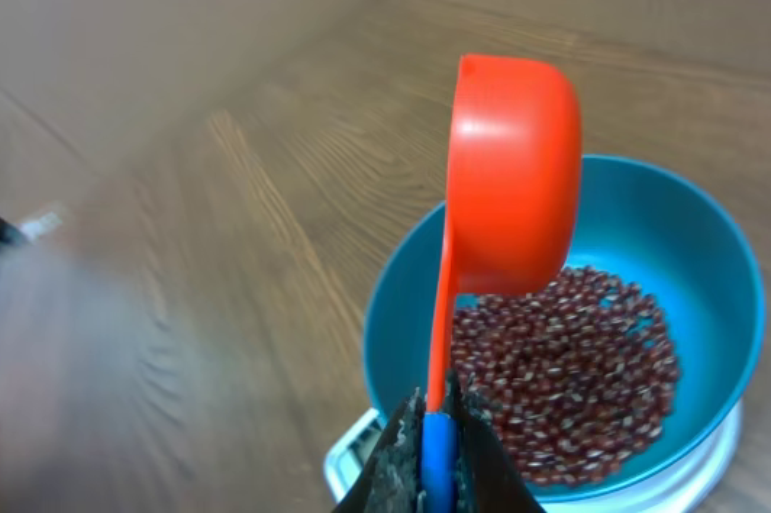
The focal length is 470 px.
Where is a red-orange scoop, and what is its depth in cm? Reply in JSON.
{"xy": [516, 126], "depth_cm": 9.9}
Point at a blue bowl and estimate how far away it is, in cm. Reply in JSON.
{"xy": [657, 235], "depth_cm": 23.8}
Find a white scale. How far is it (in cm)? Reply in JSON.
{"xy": [677, 489], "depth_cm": 20.4}
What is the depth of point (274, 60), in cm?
83.8
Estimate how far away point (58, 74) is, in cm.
70.7
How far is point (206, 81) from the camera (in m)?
0.80
